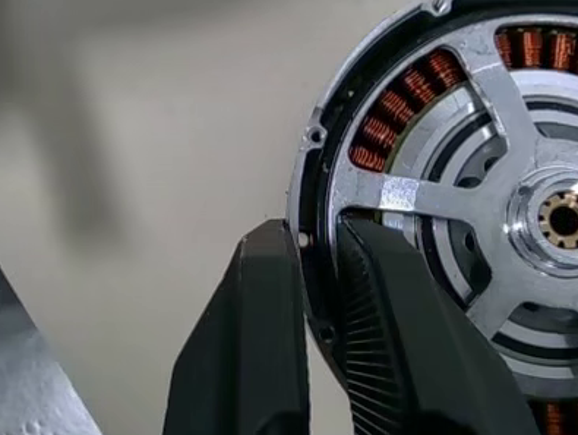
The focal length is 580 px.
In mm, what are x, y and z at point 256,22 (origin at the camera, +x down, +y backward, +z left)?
(-49, -143, 8)

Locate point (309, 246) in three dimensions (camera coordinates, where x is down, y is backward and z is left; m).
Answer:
(0.005, -0.099, -0.003)

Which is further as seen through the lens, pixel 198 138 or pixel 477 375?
pixel 198 138

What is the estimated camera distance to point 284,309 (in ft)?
0.232

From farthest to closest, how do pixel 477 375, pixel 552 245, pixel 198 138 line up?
pixel 198 138
pixel 552 245
pixel 477 375

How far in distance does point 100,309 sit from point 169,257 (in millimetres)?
21

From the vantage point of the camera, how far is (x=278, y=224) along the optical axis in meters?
0.088

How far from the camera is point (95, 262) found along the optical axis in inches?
5.52

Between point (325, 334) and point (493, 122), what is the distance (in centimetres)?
4.5

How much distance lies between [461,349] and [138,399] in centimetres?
9.5

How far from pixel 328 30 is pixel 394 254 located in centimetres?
8.3

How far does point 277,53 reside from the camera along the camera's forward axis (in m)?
0.142

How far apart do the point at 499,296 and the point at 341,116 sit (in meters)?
0.039

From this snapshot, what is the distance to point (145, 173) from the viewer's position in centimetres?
14.1

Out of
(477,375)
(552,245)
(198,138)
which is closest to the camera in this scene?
(477,375)

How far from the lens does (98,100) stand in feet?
0.468

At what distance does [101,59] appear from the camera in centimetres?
14.3

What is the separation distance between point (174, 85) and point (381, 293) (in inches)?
3.54

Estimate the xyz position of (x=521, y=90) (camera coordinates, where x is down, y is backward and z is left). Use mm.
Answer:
(-22, -99, -39)

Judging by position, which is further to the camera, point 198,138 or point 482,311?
point 198,138

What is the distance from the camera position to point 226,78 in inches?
5.58

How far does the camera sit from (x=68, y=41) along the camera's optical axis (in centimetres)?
14.3
